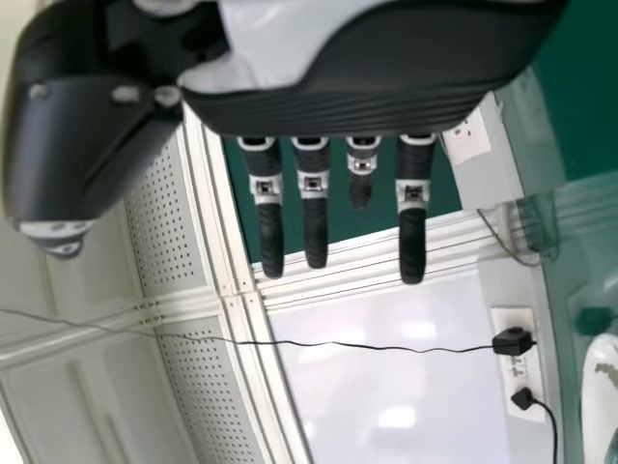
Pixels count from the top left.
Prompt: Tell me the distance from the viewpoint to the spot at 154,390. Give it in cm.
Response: 85.6 cm

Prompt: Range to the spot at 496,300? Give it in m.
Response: 0.585 m

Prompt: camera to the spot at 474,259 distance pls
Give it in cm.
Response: 63.2 cm

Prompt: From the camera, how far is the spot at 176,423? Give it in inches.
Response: 34.6 in

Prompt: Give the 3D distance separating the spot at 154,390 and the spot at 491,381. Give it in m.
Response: 0.823 m

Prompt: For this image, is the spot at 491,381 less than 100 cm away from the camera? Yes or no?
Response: yes

